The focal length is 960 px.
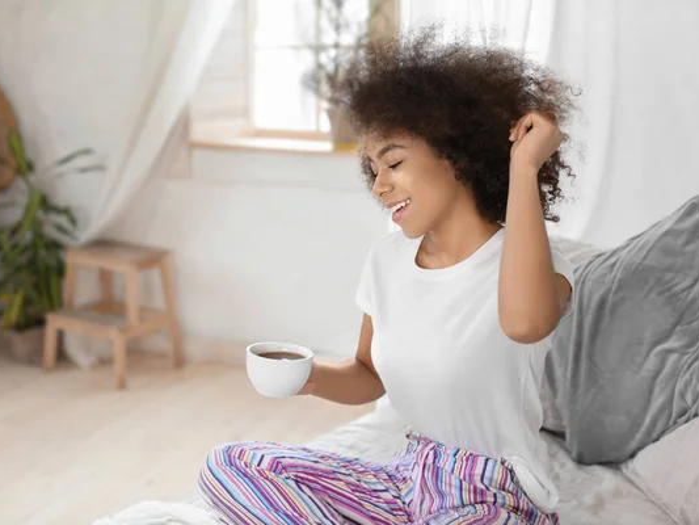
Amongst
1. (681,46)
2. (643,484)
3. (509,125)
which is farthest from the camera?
(681,46)

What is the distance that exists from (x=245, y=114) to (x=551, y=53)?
170 cm

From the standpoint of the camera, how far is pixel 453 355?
4.38ft

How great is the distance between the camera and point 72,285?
3.55 meters

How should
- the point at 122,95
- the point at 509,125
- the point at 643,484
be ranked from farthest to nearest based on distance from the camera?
the point at 122,95 → the point at 643,484 → the point at 509,125

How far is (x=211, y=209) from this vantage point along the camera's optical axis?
3.54m

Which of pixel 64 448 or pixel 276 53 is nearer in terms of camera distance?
pixel 64 448

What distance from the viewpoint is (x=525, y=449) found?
4.43 ft

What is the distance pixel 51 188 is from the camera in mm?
3743

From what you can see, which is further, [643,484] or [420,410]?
[643,484]

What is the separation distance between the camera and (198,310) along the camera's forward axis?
3.66 metres

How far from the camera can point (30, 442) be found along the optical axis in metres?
2.87

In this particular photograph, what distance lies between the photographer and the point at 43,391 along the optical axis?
331 centimetres

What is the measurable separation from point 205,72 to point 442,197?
2.33 m

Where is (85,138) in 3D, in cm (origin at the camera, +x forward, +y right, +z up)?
(366, -100, 47)

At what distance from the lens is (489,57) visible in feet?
4.47

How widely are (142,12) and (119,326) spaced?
1.12 m

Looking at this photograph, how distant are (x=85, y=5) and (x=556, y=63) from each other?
200 centimetres

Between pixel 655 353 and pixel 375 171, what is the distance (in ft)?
2.31

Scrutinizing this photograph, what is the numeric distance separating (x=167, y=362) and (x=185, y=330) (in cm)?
15

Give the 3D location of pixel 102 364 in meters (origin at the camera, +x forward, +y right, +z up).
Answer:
(3.63, -0.92, -0.38)

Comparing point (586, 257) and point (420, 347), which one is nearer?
point (420, 347)

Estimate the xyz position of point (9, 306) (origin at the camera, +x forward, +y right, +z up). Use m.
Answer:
(3.52, -1.23, -0.16)
